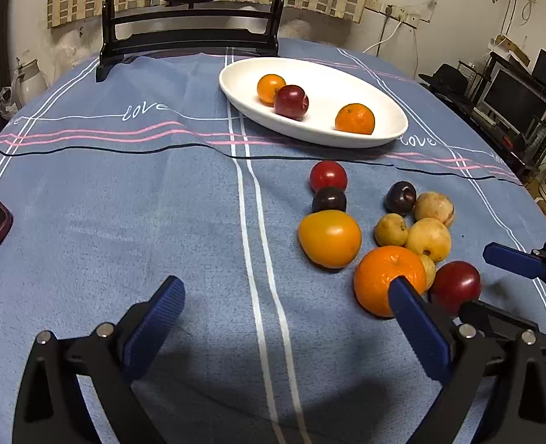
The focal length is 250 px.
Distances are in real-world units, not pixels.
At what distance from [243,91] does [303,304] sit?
27.4 centimetres

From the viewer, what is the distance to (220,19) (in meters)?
0.815

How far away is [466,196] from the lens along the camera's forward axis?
24.4cm

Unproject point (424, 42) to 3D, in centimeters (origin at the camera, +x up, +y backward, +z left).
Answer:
(97.7, -93.7, -82.5)

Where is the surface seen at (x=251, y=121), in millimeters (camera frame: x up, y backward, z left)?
(111, -265, 25)

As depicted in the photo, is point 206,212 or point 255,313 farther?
point 206,212

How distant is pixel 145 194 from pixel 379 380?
0.683 ft

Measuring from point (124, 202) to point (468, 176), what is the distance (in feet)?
1.332

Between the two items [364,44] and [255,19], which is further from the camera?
[364,44]

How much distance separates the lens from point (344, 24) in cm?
88.4

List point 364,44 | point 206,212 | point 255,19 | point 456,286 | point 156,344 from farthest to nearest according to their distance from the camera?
point 364,44, point 255,19, point 206,212, point 456,286, point 156,344

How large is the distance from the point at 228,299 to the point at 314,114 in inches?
9.80

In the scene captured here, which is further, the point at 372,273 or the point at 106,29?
the point at 106,29

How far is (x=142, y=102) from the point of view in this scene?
0.264m

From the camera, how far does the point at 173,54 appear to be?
40.3 cm

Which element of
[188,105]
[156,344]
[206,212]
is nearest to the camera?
[156,344]

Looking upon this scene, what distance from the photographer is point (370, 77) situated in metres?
0.443

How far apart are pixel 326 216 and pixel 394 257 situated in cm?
4.9

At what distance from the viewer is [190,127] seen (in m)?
0.245

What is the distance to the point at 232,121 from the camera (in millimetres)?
266

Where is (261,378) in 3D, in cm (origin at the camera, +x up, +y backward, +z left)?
(-8.2, -11.4, 0.7)

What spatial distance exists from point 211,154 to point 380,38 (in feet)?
4.112

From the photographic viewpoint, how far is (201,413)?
3.78 inches
